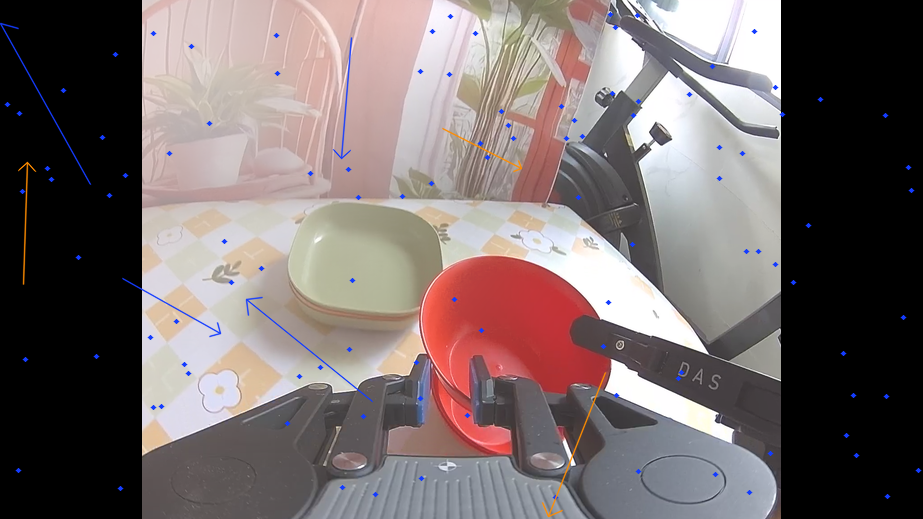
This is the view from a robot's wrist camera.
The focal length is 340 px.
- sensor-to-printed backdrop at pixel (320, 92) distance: 43.9 centimetres.
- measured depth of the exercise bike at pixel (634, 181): 71.6 centimetres.
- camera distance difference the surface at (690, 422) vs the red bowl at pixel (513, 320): 8.6 centimetres.
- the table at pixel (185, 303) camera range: 25.1 centimetres.
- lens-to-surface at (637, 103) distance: 66.0 centimetres.
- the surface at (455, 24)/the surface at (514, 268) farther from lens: The surface at (455, 24).
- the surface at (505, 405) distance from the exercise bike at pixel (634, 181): 77.4 centimetres.
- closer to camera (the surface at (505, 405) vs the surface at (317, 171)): The surface at (505, 405).
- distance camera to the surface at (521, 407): 8.1 centimetres.
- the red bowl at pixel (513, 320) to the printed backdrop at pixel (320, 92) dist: 44.8 centimetres.
